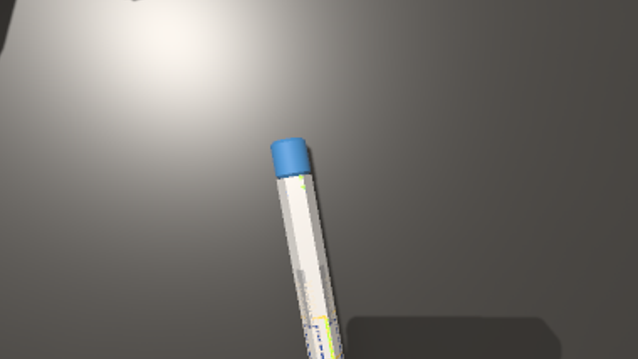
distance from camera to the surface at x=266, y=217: 146 mm
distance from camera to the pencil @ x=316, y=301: 136 mm
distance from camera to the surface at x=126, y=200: 145 mm
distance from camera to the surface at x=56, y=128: 146 mm
